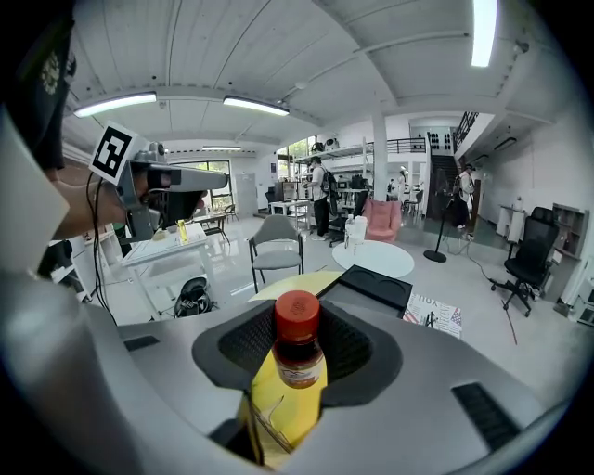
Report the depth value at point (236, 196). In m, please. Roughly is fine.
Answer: about 5.52 m
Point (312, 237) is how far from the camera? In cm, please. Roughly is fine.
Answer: about 312 cm
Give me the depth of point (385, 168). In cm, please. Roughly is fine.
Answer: about 241 cm
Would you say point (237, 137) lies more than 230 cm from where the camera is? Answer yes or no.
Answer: yes
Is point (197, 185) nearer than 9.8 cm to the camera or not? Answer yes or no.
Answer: no
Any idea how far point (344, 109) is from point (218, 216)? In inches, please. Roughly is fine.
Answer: about 142 in
